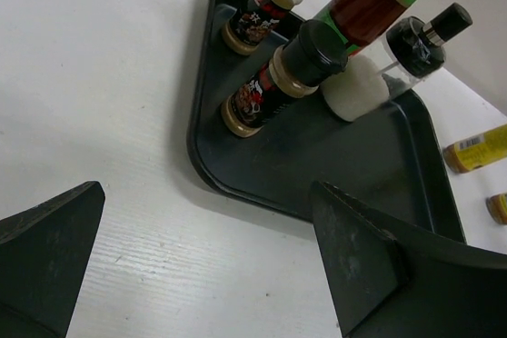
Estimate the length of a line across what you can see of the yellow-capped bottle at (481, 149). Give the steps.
Real span ~ 4.1 cm
Edge pixels: (476, 135), (487, 164)
Apparent span = sqrt((487 - 476)**2 + (164 - 135)**2) = 31 px
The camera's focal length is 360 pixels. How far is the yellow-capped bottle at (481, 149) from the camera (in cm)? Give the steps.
Distance = focal length * real span / apparent span = 360 * 4.1 / 31 = 47.6 cm
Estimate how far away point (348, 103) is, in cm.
37.3
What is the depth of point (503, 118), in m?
0.728
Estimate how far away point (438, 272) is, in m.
0.064
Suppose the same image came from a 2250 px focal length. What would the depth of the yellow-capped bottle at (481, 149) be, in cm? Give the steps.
Distance = focal length * real span / apparent span = 2250 * 4.1 / 31 = 297.6 cm
